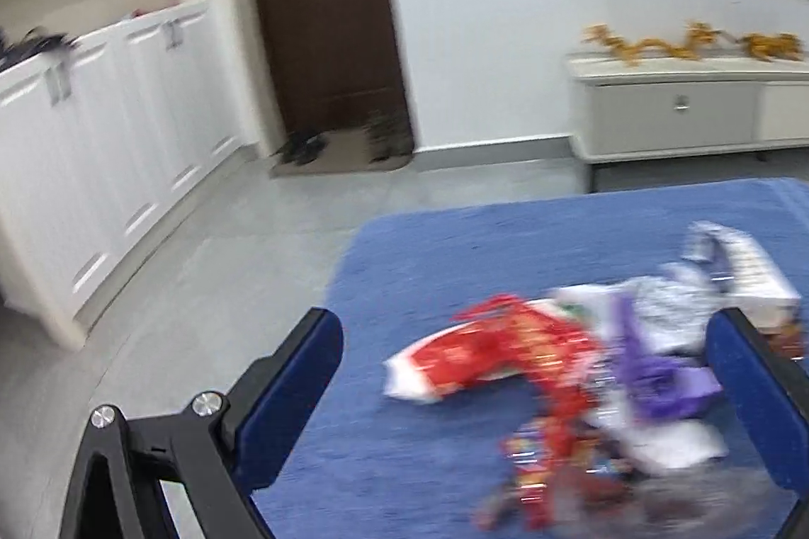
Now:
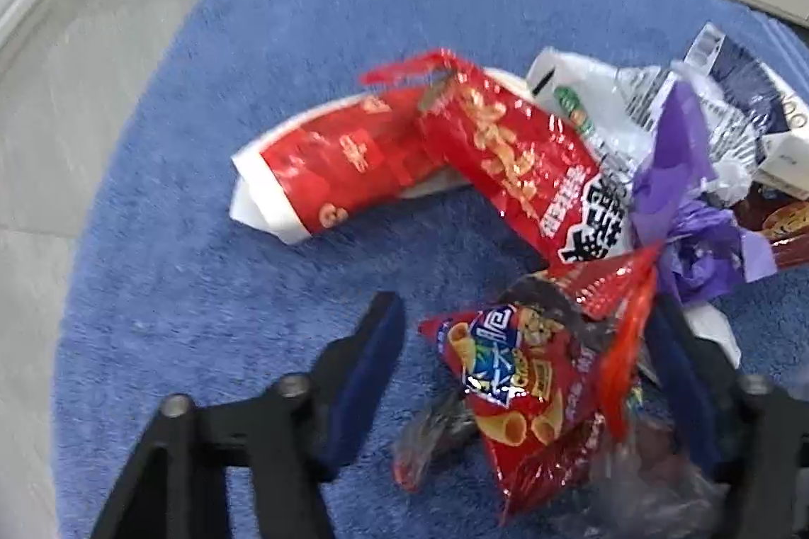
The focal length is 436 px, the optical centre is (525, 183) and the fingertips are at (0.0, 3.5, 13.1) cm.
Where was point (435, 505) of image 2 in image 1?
out of view
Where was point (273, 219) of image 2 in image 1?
[413, 393]
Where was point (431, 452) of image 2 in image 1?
[501, 512]
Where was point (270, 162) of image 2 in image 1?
[409, 363]
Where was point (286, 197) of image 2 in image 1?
[420, 381]
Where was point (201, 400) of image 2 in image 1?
[365, 489]
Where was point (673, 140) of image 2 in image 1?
[621, 327]
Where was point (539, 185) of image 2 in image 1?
[562, 365]
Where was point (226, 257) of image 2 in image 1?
[382, 415]
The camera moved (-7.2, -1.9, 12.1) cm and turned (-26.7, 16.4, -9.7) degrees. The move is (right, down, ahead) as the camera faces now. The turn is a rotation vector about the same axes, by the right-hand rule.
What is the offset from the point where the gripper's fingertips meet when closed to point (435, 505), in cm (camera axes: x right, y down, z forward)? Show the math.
In image 1: out of view, so can't triangulate
Depth by eye: about 12.4 cm
Right of the camera: about -3.3 cm
Down from the camera: about 11.7 cm
Offset = (right, down, depth) - fingertips = (-3.3, 11.7, 12.4) - (0.0, 3.5, 13.1) = (-3.3, 8.2, -0.7) cm
Between the fingers? no
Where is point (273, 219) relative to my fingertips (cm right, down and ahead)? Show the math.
In image 1: (413, 393)
Lens distortion: too large to triangulate
Depth by eye: about 14.0 cm
Right of the camera: about -9.2 cm
Down from the camera: about 1.3 cm
Offset = (right, down, depth) - fingertips = (-9.2, 1.3, 14.0) - (0.0, 3.5, 13.1) = (-9.2, -2.2, 0.9) cm
Between the fingers? no
